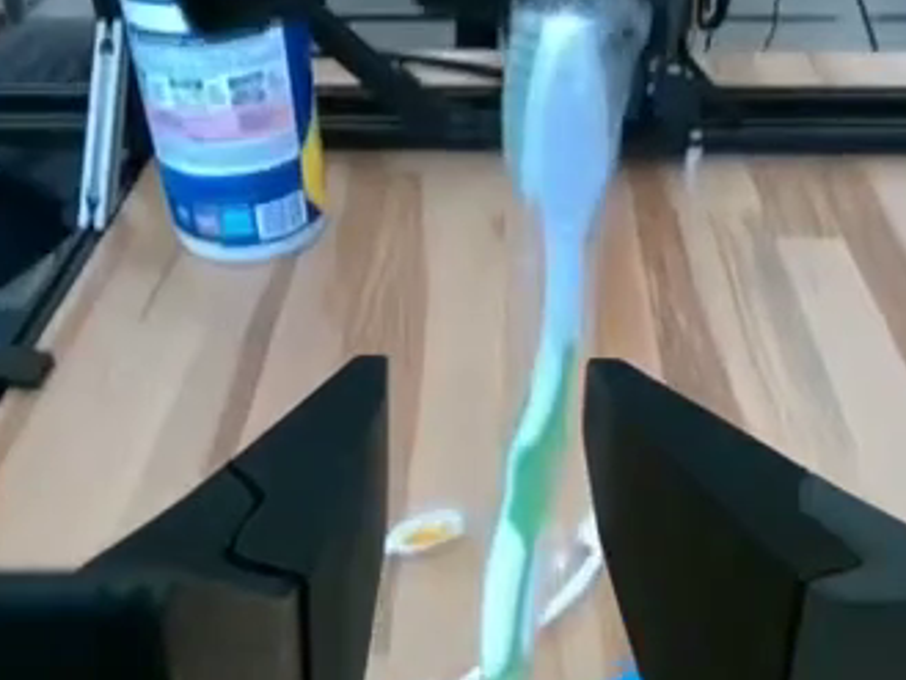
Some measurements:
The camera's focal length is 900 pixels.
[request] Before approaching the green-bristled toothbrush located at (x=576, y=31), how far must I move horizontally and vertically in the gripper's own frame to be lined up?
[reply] Right 14 millimetres; up 39 millimetres.
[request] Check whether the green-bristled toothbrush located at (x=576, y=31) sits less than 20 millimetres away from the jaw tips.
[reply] Nope.
